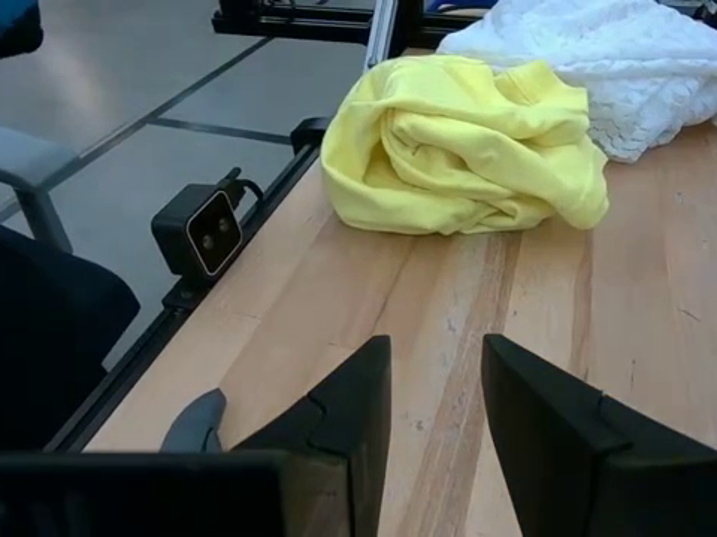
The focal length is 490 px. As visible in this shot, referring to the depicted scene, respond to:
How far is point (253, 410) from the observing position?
25.2 centimetres

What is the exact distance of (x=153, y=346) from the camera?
290 millimetres

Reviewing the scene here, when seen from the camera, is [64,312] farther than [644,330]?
Yes

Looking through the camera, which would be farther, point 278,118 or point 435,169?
point 278,118

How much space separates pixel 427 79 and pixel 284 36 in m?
0.408

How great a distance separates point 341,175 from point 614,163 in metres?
0.237

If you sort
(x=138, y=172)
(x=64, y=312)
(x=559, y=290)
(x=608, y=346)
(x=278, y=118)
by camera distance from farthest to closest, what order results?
(x=278, y=118)
(x=138, y=172)
(x=64, y=312)
(x=559, y=290)
(x=608, y=346)

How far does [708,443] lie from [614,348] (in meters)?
0.063

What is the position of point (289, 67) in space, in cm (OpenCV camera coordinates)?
(-38.5, -112.2, 272.1)

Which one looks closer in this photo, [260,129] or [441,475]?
[441,475]

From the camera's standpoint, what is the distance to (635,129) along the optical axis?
1.243 ft

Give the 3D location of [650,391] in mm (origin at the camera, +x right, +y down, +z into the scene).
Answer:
(152, 64, 240)

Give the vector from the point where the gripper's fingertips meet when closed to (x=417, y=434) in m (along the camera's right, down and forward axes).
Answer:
(0.012, 0.063, 0.127)

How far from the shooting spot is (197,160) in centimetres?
204.9

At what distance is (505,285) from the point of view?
30.2 cm

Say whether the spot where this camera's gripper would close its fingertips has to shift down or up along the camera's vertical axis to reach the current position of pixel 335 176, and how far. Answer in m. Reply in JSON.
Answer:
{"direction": "up", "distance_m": 0.080}

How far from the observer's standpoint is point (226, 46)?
302.7 centimetres

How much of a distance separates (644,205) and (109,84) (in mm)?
2973

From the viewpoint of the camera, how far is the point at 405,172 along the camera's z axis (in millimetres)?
319

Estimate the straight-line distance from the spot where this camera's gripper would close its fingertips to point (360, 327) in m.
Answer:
0.180

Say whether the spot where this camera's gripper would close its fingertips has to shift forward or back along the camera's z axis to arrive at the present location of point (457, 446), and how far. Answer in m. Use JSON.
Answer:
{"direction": "forward", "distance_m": 0.121}

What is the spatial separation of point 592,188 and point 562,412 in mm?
279

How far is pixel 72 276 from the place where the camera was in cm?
76.2

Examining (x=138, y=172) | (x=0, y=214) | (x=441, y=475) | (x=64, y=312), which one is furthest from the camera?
(x=138, y=172)

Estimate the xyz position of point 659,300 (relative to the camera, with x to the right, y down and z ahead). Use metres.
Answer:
(0.184, 0.020, 0.282)

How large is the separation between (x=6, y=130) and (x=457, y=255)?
2.771 feet

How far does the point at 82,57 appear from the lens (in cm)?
301.6
